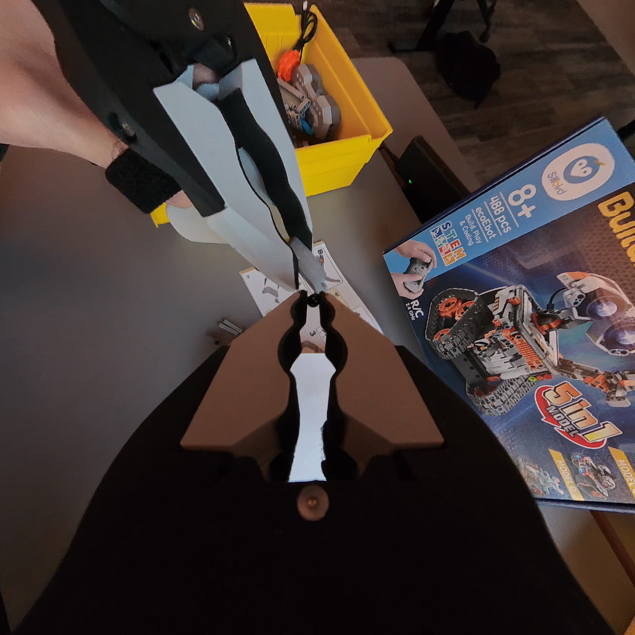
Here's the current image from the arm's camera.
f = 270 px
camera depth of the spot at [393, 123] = 48.7 centimeters
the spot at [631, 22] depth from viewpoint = 295.0 centimeters
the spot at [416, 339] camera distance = 37.2 centimeters
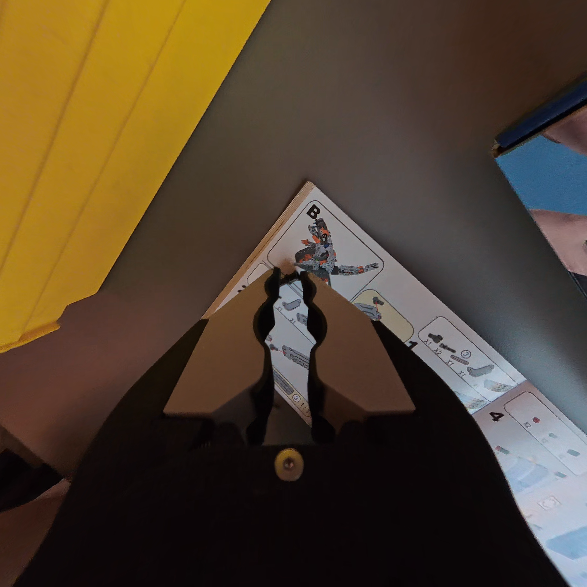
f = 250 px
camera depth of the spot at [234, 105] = 14.4 centimeters
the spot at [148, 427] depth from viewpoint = 6.1 centimeters
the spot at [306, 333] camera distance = 17.0 centimeters
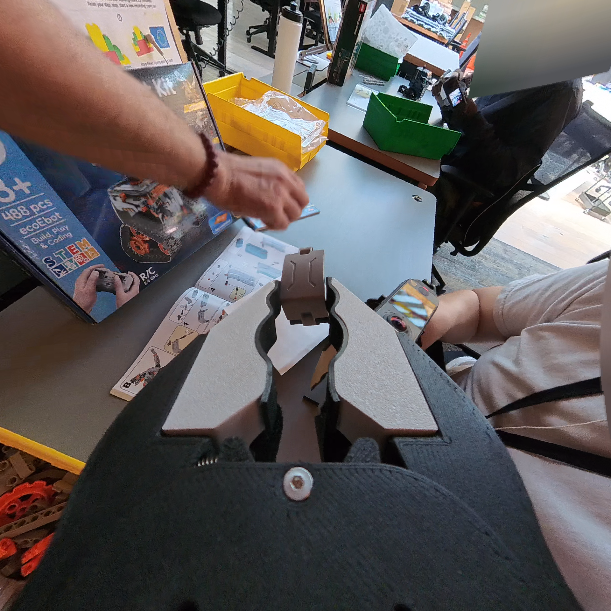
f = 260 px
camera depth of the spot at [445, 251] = 195.1 centimeters
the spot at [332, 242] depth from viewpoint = 56.9 centimeters
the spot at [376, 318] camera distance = 10.2 centimeters
